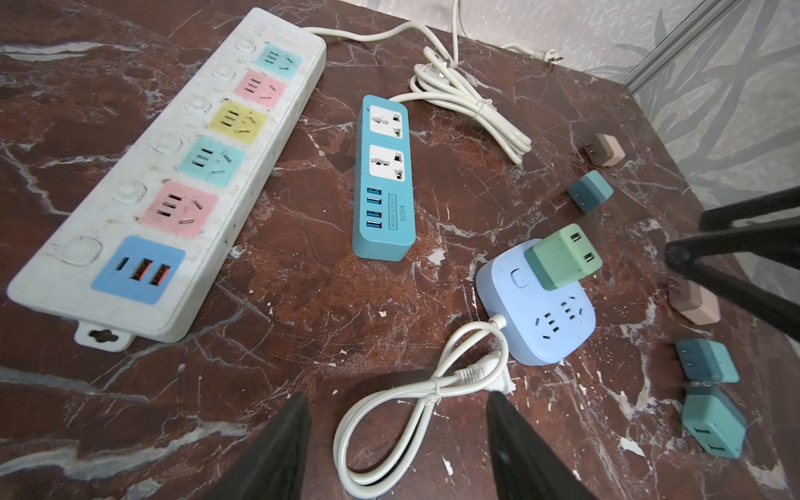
To be in the horizontal centre of the wrist-camera image, the long white power strip at pixel (164, 181) would need to be nudged to the right.
To reach the teal power strip at pixel (383, 181), the long white power strip at pixel (164, 181) would have to move horizontally in the image, toward the right.
